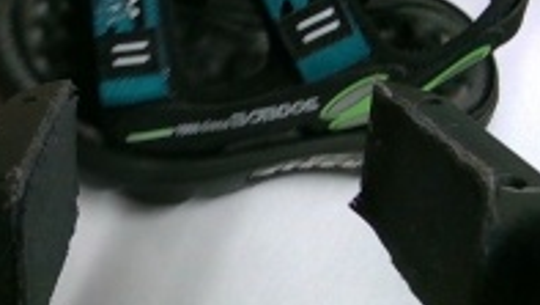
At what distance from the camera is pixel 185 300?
0.200 metres

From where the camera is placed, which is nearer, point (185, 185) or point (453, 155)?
point (453, 155)

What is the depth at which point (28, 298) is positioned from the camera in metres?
0.073

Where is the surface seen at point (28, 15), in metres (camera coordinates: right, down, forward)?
(-0.080, -0.046, 0.186)

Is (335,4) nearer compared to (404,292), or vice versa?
(335,4)

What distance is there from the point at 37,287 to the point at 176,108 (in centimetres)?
10.1

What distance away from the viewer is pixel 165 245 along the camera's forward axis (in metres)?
0.204

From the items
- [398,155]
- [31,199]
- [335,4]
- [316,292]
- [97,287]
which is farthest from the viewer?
[316,292]

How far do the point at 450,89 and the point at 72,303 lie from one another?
5.78 inches

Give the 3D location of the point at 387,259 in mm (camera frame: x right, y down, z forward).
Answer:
(40, 37, 226)

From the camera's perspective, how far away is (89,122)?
0.607 feet

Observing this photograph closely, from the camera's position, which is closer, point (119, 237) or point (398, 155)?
point (398, 155)

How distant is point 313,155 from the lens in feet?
0.682

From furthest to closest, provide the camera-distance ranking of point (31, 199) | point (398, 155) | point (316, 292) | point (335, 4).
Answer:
point (316, 292), point (335, 4), point (398, 155), point (31, 199)

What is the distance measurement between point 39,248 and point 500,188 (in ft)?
0.191

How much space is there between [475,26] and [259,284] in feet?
0.350

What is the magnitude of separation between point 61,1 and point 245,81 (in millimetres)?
72

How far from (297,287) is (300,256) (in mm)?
10

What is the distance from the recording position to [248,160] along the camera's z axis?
19.9cm

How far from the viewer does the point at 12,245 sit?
0.227 feet

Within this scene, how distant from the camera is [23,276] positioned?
0.071 m

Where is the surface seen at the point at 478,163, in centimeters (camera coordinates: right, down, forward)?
(2.6, 0.1, 8.0)

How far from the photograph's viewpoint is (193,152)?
0.192 metres
